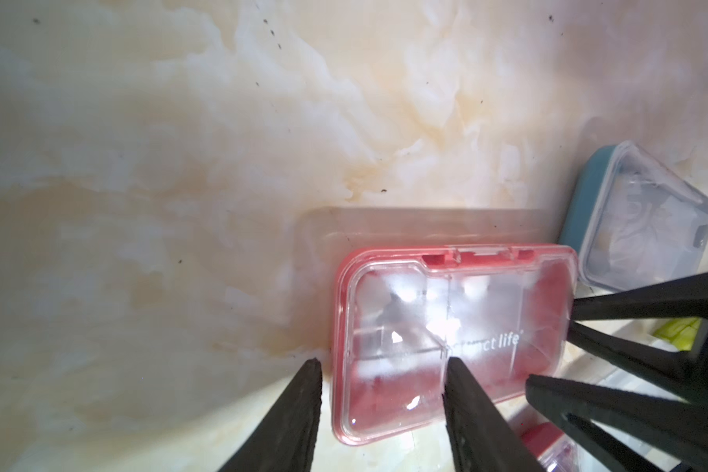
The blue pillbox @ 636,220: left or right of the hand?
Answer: right
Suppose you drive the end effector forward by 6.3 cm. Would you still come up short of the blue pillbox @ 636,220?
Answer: yes
